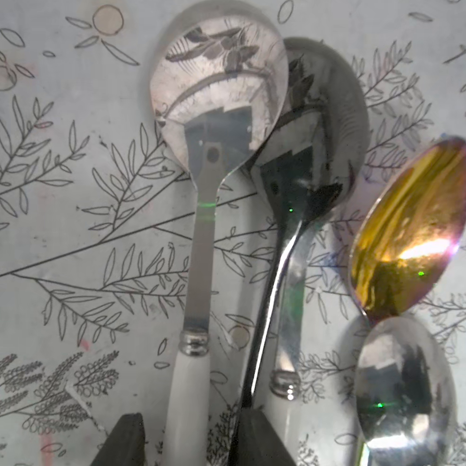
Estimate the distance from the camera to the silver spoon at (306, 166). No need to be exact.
roughly 0.09 meters
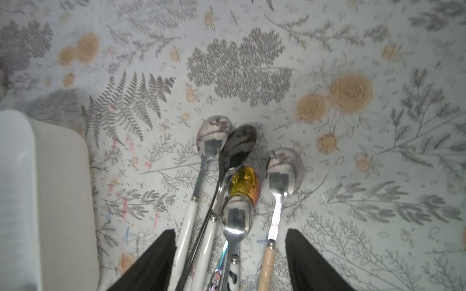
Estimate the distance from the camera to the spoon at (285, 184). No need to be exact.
roughly 0.17 meters
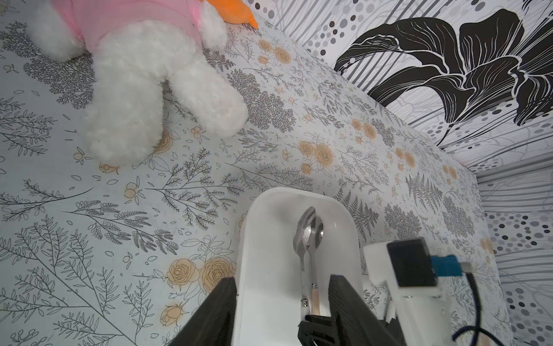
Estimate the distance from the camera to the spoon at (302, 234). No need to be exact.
roughly 0.28 meters
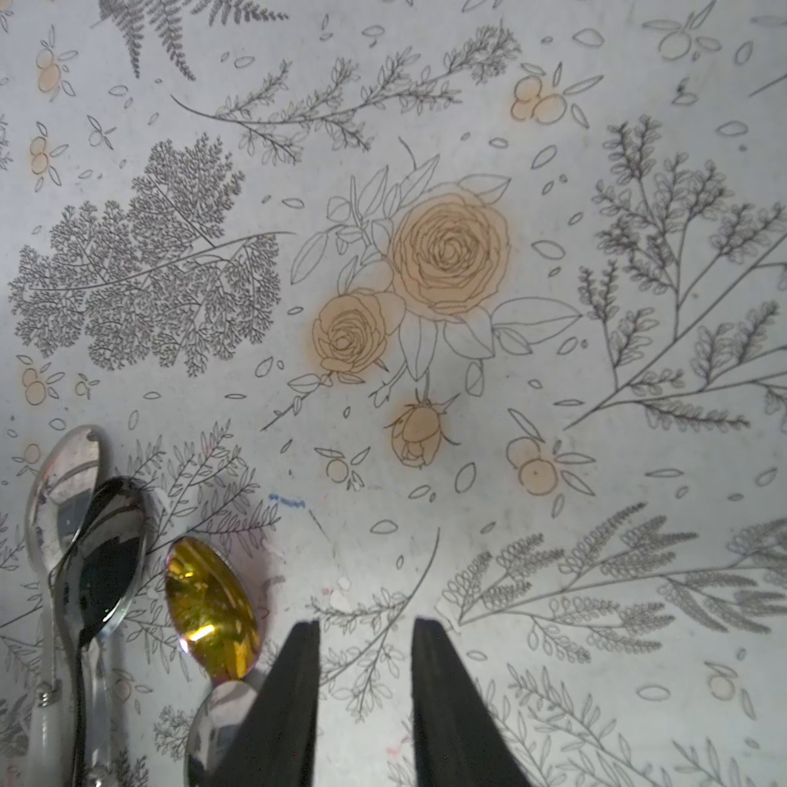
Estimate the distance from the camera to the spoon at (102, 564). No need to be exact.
roughly 0.16 meters
